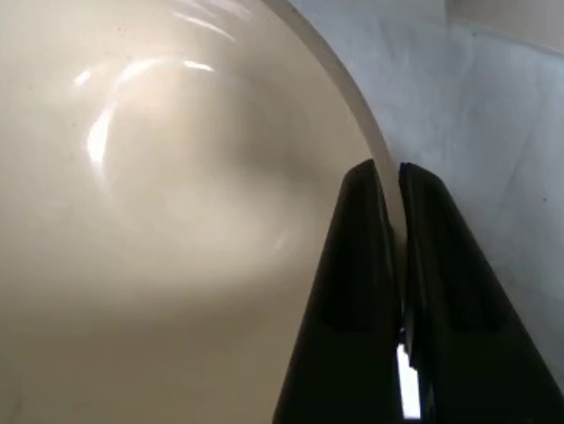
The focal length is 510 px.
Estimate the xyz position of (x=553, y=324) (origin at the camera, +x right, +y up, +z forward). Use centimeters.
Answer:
(34.0, -14.2, 60.3)

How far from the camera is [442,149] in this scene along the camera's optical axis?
61.6 centimetres

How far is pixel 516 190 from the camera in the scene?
0.595 meters

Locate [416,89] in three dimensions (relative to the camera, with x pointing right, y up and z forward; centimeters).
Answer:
(16.8, 15.2, 61.6)

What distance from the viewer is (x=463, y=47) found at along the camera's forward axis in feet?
1.933

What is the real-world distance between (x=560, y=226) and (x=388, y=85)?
0.275 meters

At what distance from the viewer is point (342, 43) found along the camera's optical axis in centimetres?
64.2

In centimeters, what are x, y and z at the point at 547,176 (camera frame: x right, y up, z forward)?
(32.2, 4.3, 58.1)

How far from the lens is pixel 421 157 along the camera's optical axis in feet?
2.065

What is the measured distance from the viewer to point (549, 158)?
1.895 ft

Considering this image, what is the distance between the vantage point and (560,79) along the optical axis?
56.0 cm

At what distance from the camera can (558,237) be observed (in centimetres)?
58.7

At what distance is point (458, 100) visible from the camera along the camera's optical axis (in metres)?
0.602
